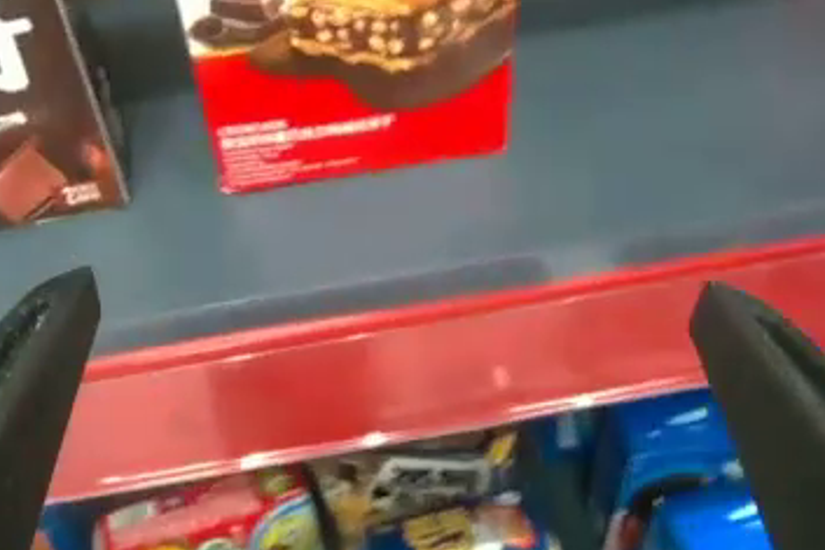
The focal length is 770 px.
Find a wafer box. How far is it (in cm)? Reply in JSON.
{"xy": [347, 12], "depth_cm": 21.9}
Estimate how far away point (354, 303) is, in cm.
22.7
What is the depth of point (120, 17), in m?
0.357
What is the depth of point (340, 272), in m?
0.231
